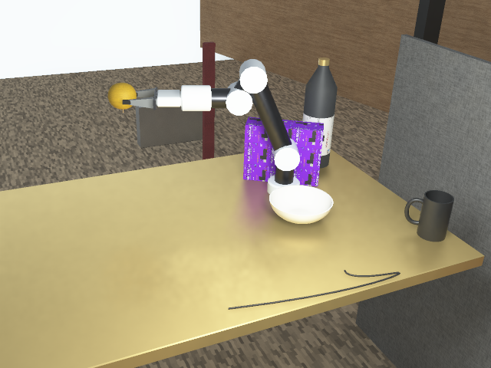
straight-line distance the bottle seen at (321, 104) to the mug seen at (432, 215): 0.5 meters
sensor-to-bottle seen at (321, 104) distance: 1.6 meters
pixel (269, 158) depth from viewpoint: 1.5 meters
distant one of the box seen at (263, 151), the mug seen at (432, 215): the box
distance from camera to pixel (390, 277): 1.2 meters
